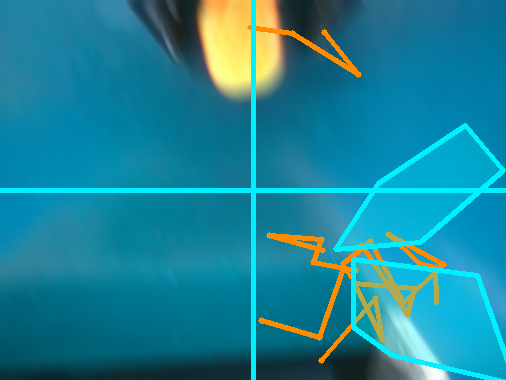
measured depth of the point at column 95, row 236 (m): 0.135
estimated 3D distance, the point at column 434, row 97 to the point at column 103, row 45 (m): 0.163
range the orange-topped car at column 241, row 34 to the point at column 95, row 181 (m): 0.108
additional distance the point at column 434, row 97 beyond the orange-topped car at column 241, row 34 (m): 0.034
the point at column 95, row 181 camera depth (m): 0.119
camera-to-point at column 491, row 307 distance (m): 0.182
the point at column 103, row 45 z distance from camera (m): 0.090
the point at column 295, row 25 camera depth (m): 0.090
